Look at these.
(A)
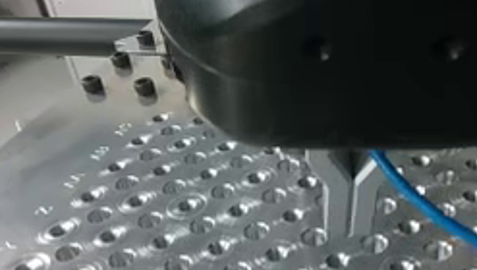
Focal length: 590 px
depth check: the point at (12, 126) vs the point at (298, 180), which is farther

The point at (12, 126)

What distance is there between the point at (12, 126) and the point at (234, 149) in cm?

About 172.8 centimeters

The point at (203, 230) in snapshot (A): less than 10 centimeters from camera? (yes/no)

No

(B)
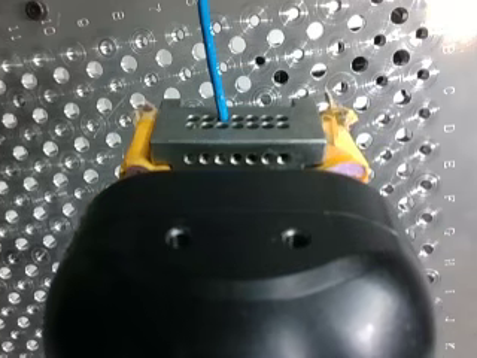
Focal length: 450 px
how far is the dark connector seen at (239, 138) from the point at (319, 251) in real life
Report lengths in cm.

About 5.2 centimeters

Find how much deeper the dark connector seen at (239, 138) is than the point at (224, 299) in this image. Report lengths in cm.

About 5.1 centimeters

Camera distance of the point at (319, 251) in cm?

About 7.6 centimeters

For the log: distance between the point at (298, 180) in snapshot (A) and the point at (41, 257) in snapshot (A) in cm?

About 9.3 centimeters

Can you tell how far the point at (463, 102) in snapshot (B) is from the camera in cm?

About 23.6 centimeters

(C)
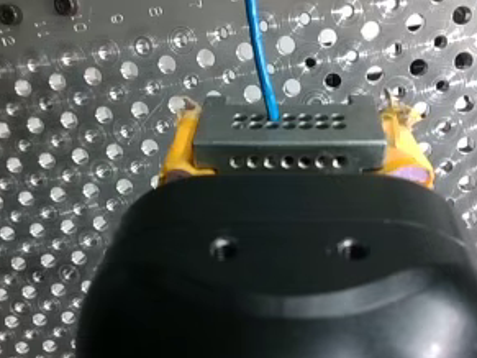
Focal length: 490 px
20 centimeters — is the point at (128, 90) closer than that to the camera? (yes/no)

No

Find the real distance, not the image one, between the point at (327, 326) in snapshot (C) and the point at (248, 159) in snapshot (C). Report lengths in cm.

About 6.2 centimeters

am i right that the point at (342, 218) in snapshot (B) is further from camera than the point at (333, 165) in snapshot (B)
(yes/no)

No

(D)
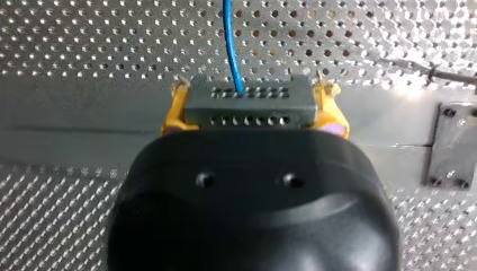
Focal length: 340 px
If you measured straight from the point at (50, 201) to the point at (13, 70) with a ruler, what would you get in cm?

About 17.8 centimeters

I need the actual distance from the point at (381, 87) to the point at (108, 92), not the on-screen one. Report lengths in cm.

About 32.1 centimeters

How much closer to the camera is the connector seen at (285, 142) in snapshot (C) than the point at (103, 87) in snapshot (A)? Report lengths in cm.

19.6 centimeters

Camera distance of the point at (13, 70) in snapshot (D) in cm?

About 41.9 centimeters

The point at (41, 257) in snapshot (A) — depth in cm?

About 20.3 centimeters

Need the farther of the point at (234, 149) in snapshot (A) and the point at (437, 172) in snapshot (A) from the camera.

The point at (234, 149) in snapshot (A)

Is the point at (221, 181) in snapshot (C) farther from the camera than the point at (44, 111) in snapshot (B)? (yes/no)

No

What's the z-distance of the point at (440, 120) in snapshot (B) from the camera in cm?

About 23.9 centimeters

